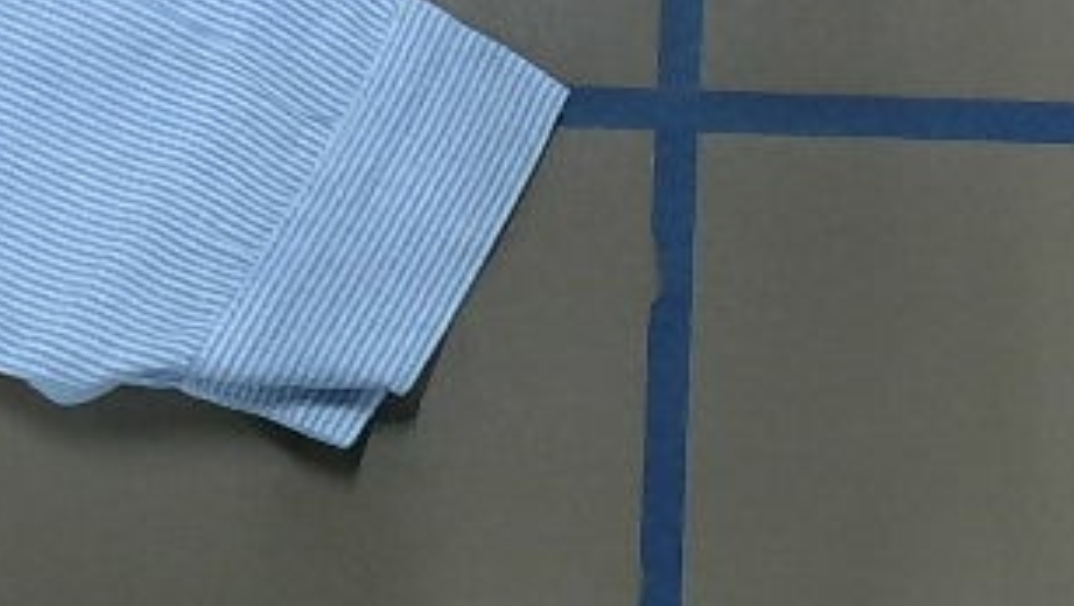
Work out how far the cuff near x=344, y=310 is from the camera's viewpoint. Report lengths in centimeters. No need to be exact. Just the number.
37

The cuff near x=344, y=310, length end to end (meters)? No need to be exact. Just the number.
0.10

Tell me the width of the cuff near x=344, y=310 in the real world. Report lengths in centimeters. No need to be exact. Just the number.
4

